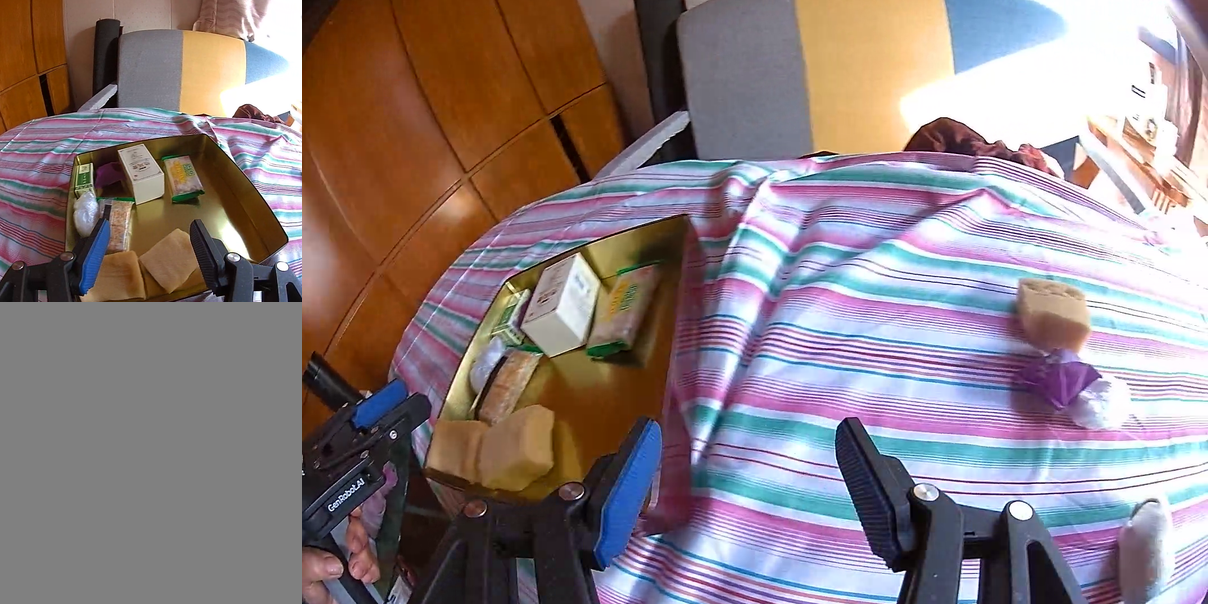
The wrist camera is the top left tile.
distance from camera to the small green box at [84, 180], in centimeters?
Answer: approximately 29cm
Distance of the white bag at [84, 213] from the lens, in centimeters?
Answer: approximately 22cm
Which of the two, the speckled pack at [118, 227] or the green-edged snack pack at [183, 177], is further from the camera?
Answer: the green-edged snack pack
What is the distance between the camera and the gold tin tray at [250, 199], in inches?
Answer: approximately 10in
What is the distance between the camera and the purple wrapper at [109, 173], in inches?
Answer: approximately 12in
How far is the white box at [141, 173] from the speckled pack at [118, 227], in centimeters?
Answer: approximately 9cm
